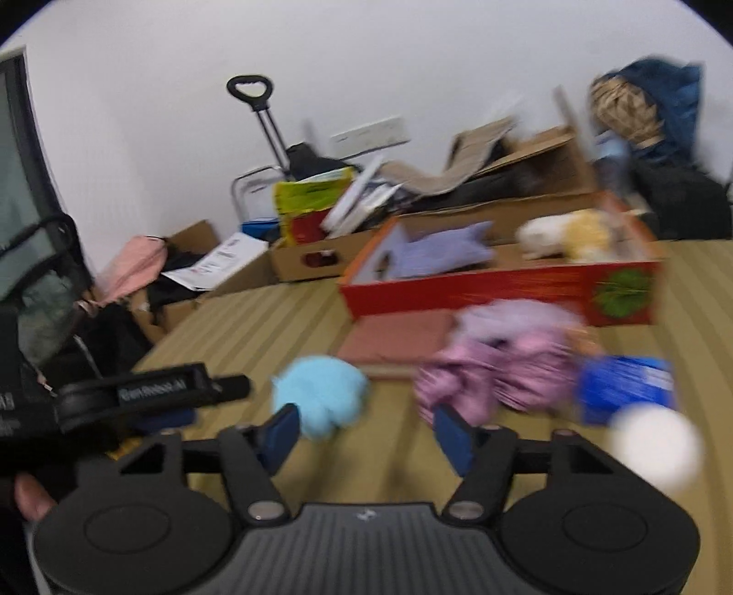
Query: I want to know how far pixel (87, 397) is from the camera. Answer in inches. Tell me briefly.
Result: Pixel (87, 397) is at a depth of 4.9 in.
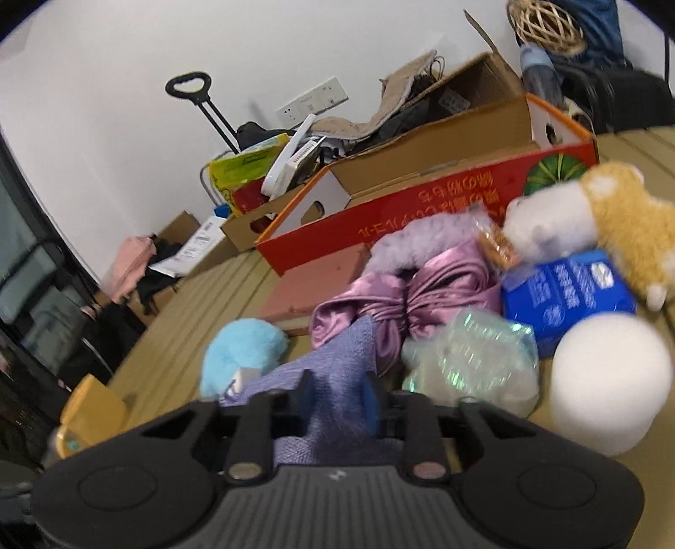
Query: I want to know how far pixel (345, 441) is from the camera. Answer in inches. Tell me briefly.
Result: Pixel (345, 441) is at a depth of 4.8 in.
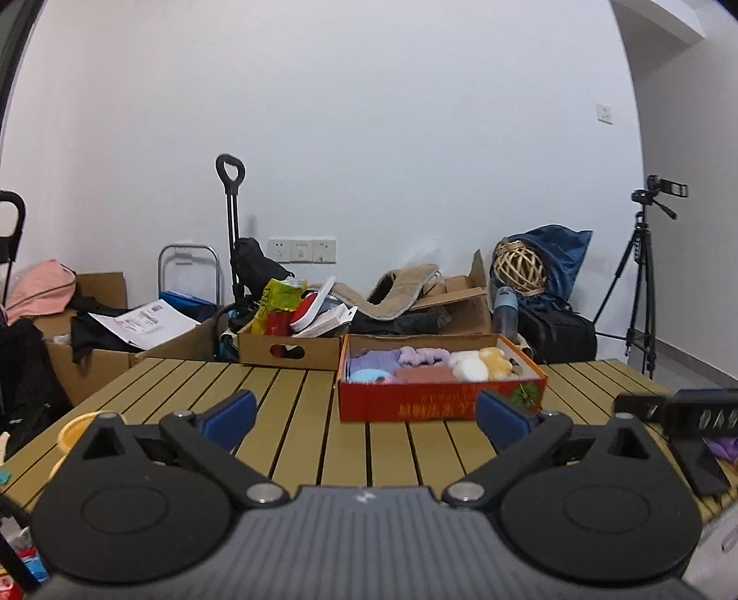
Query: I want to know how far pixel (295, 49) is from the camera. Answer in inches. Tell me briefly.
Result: Pixel (295, 49) is at a depth of 42.6 in.
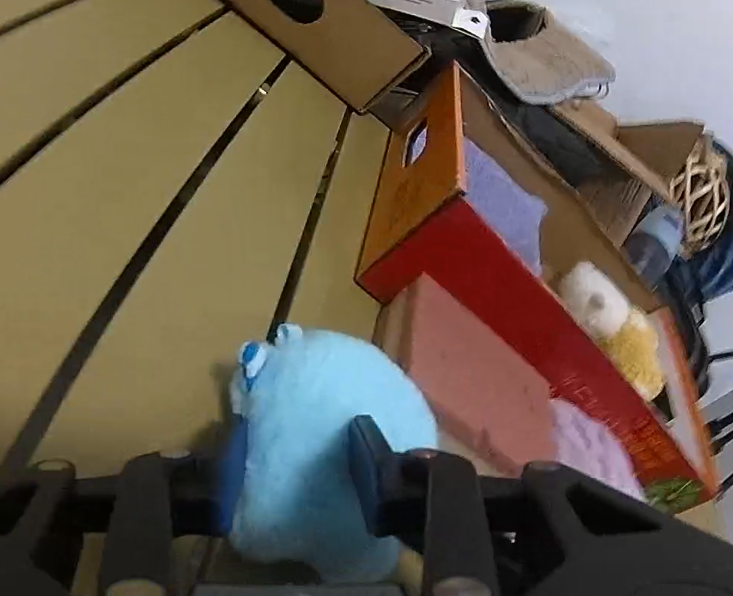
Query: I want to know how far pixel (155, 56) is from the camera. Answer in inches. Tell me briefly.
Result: Pixel (155, 56) is at a depth of 10.6 in.
